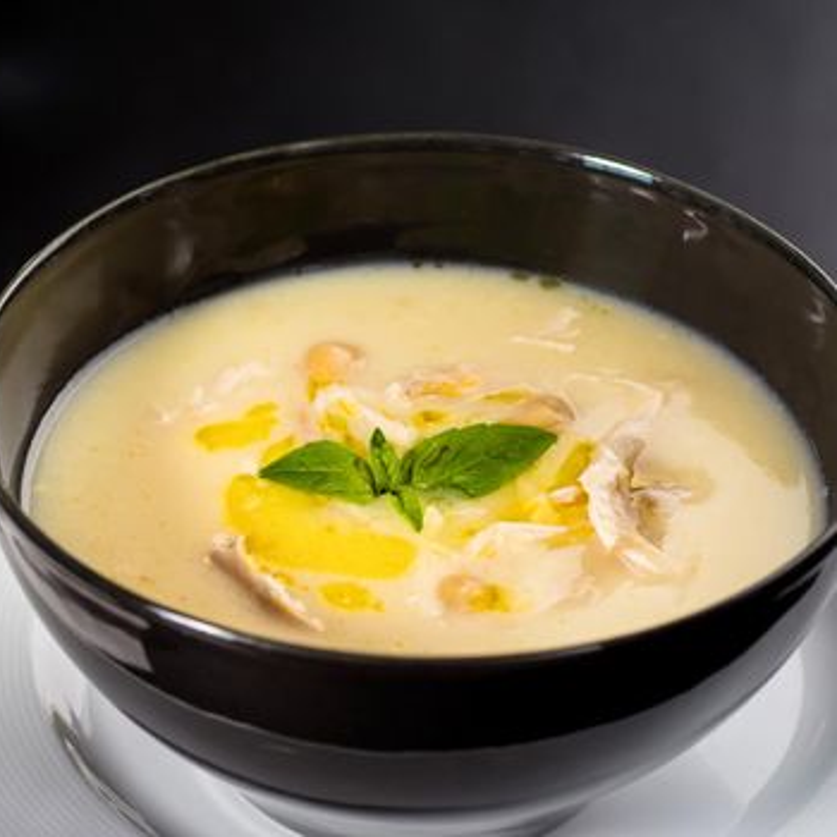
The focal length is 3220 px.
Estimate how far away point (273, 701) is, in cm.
50.9
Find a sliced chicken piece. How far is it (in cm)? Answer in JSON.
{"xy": [627, 508], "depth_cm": 57.8}
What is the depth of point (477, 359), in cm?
63.6
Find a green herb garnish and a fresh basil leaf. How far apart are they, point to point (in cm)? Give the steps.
Green herb garnish: at (417, 467), depth ≈ 58.6 cm
Fresh basil leaf: at (474, 457), depth ≈ 58.8 cm
Gap in the image plane ≈ 1.1 cm
Depth gap = 58.8 − 58.6 = 0.2 cm
Total distance = √(gap in the image plane² + depth gap²) = √(1.1² + 0.2²) = 1.1 cm
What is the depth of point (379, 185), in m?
0.651
